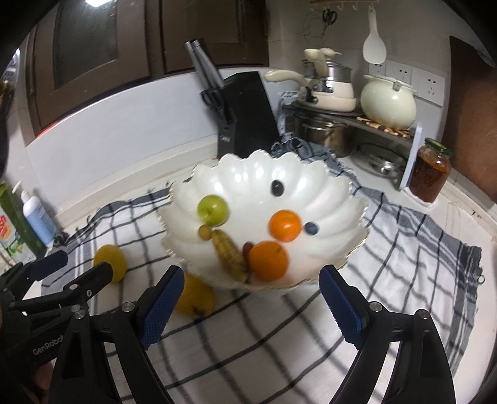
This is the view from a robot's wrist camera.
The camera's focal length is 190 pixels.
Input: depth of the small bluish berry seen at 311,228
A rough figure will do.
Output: 11 in
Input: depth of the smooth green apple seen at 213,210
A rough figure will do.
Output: 11 in
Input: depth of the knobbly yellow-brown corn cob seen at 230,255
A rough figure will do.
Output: 9 in
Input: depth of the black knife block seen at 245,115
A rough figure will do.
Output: 16 in
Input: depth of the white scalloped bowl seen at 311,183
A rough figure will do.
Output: 13 in
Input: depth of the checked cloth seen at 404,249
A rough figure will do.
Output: 9 in
